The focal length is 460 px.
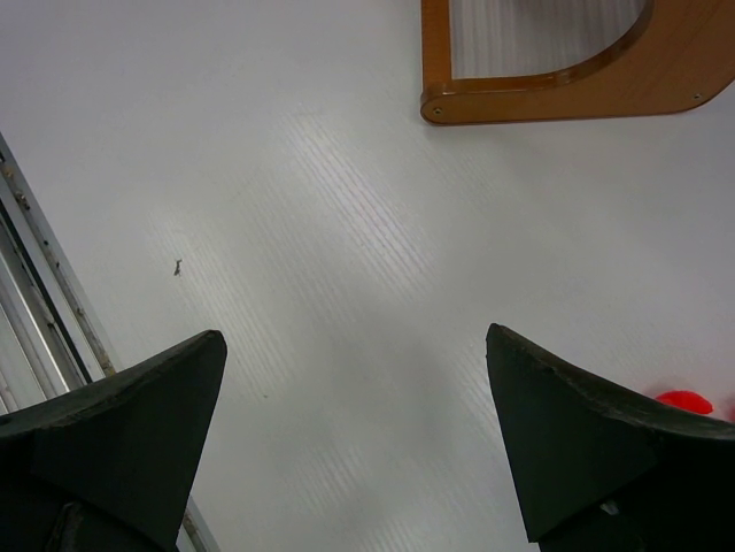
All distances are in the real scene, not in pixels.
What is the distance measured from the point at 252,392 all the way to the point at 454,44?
293mm

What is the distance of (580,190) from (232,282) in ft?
0.823

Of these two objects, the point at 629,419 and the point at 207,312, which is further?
the point at 207,312

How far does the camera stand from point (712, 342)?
0.282 m

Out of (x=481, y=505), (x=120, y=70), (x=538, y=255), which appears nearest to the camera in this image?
(x=481, y=505)

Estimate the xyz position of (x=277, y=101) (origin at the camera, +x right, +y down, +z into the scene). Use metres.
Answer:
(-0.071, -0.136, 0.348)

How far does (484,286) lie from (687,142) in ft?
0.564

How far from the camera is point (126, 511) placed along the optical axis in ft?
0.291

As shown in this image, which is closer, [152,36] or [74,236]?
[74,236]

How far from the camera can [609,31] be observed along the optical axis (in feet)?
1.071

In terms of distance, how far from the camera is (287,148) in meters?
0.339

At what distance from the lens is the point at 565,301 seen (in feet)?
0.972

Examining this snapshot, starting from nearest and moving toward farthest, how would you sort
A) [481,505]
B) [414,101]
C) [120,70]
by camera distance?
[481,505], [414,101], [120,70]

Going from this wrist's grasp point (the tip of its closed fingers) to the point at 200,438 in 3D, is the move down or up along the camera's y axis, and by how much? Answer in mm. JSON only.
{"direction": "down", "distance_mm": 26}

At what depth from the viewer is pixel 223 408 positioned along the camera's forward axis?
30.9cm

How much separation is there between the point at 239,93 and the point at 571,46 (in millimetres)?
252

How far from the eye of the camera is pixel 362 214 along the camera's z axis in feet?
1.060

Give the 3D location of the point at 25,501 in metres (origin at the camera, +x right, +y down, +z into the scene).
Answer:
(-0.049, 0.031, 0.064)

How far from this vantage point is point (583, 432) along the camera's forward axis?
0.081m

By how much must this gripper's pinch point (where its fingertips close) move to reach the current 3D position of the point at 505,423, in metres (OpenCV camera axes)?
(0.044, 0.022, -0.021)

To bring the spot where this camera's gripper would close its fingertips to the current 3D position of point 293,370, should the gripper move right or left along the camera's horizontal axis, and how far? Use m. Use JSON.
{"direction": "left", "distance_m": 0.047}

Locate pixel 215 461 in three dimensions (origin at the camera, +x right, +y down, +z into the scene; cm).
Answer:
(-10.4, 12.2, 30.3)

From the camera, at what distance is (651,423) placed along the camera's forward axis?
0.069 metres

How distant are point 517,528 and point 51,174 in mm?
426

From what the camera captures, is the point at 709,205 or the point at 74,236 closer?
the point at 709,205

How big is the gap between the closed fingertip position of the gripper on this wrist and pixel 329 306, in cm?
16.6
